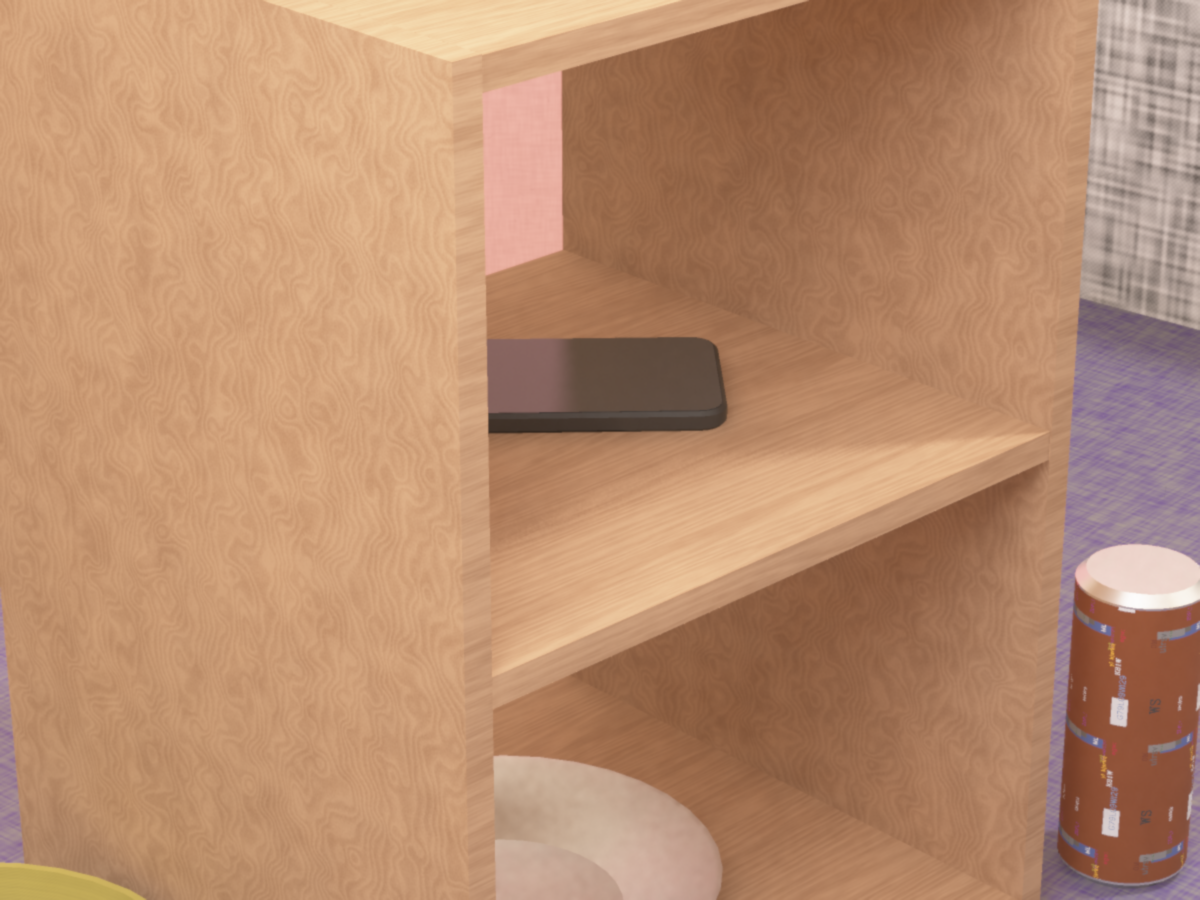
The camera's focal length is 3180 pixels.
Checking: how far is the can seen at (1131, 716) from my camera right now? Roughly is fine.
1.3 m
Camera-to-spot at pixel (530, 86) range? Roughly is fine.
3.6 m
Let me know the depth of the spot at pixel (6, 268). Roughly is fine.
1.1 m
